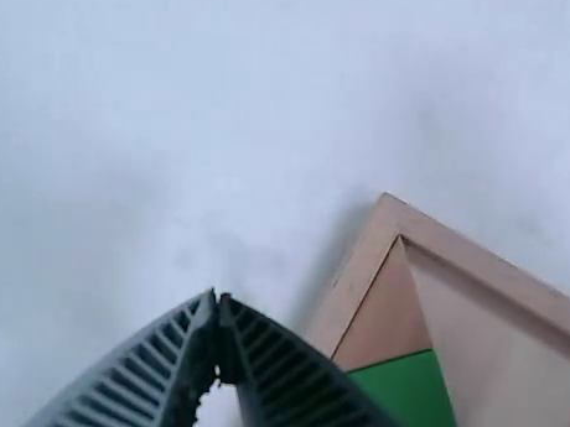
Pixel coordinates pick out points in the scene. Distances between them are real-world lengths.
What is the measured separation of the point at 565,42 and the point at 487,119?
0.131ft

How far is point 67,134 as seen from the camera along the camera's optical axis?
0.567ft

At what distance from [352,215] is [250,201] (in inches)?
1.29

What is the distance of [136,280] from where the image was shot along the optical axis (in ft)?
0.56

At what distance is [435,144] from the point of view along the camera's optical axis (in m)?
0.19

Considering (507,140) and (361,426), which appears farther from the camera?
(507,140)

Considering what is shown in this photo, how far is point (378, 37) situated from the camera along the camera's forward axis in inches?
7.46

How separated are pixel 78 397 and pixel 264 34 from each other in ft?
0.44

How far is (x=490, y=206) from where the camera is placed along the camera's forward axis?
18.6cm

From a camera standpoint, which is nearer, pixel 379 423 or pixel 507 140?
pixel 379 423

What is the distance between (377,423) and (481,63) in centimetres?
14.3

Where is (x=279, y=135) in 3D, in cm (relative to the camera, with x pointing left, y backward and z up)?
(0.2, -18.1, 2.5)

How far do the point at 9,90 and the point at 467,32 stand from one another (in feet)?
0.50

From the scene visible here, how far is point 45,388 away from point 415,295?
0.380 ft

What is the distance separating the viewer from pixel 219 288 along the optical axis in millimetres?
172

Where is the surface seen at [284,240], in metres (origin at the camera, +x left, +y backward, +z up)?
(0.000, -0.177, -0.009)

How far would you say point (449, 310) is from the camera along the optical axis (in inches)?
7.08

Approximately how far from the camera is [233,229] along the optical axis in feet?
0.57

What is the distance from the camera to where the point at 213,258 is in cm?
17.3

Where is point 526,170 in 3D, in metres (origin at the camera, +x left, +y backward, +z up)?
(-0.079, -0.189, 0.014)
